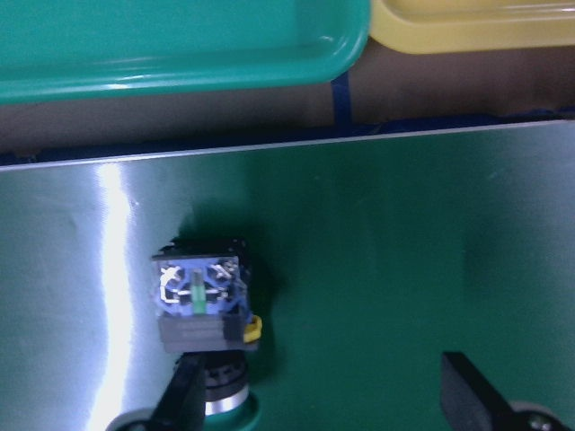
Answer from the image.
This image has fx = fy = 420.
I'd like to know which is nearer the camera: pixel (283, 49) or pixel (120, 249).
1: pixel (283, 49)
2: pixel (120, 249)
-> 2
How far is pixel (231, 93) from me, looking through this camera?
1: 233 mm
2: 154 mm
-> 1
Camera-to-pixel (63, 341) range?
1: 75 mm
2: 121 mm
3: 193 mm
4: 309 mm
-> 3
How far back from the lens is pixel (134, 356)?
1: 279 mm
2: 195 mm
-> 2
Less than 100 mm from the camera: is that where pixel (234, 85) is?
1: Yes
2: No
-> 2
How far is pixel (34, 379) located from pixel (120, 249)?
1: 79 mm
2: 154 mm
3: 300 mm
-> 1
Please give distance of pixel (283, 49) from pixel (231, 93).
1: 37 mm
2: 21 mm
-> 1
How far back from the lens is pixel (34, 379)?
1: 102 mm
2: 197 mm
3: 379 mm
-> 2
